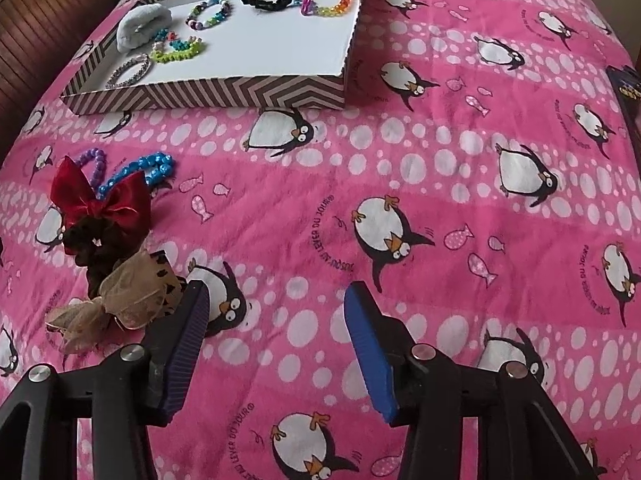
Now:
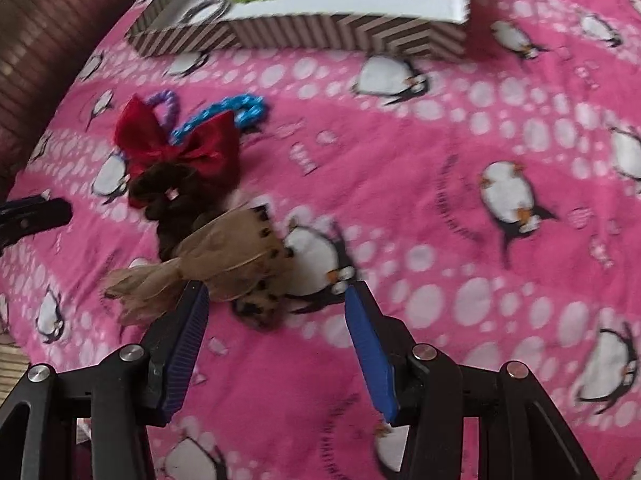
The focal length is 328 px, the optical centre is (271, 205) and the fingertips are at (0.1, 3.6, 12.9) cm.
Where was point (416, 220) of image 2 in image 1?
[293, 256]
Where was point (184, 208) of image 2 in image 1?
[106, 255]
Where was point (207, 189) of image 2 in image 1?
[124, 238]
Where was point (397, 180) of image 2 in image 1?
[278, 222]
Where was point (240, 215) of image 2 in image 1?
[143, 259]
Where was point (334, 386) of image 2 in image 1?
[232, 397]
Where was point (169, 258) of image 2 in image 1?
[95, 296]
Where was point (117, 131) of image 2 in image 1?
[52, 188]
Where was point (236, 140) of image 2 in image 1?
[147, 195]
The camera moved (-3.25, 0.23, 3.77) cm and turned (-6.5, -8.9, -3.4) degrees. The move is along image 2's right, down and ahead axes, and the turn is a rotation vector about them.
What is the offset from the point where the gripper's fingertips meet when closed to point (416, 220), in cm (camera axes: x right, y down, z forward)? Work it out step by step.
Match in image 1: (293, 256)
Lens distortion: too large to triangulate
Estimated depth ≈ 15.9 cm
Right of the camera ≈ 7.5 cm
Down from the camera ≈ 0.8 cm
Offset = (right, down, depth) - fingertips = (7.5, 0.8, 15.9) - (0.1, 3.6, 12.9) = (7.4, -2.8, 3.0) cm
Would the fingertips close on that exact spot? no
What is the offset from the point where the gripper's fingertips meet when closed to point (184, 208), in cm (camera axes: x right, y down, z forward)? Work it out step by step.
Match in image 1: (106, 255)
Lens distortion: too large to triangulate
Estimated depth ≈ 18.7 cm
Right of the camera = (x - centre x) · depth / focal length = (184 - 271) · 18.7 / 328 = -5.0 cm
Down from the camera = (y - centre y) · depth / focal length = (208 - 205) · 18.7 / 328 = 0.2 cm
Offset = (right, down, depth) - fingertips = (-5.0, 0.2, 18.7) - (0.1, 3.6, 12.9) = (-5.1, -3.4, 5.8) cm
Would the fingertips close on that exact spot? no
